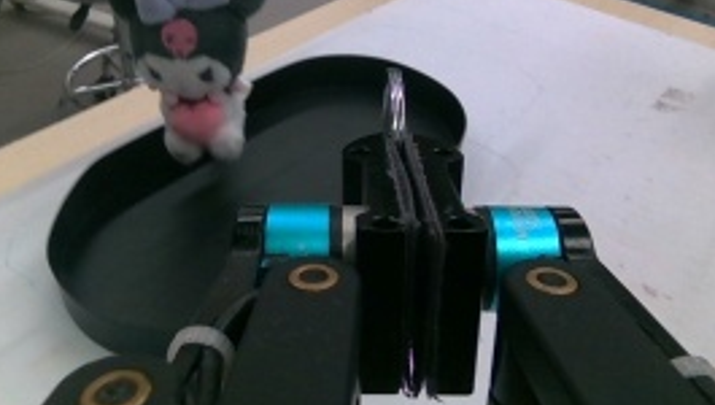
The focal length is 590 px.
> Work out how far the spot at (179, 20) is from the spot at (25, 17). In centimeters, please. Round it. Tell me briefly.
About 194 centimetres.
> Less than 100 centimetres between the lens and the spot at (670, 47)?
Yes.
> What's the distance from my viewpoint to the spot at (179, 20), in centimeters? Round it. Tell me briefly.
Depth: 29 centimetres.
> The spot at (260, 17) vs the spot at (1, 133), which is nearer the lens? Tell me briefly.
The spot at (1, 133) is in front.
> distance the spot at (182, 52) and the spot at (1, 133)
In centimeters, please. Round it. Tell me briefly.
About 138 centimetres.
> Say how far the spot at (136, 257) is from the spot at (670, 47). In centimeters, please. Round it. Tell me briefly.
It comes to 55 centimetres.
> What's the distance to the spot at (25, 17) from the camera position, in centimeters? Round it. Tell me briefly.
The depth is 186 centimetres.
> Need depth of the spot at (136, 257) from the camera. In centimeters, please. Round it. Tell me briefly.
Roughly 33 centimetres.
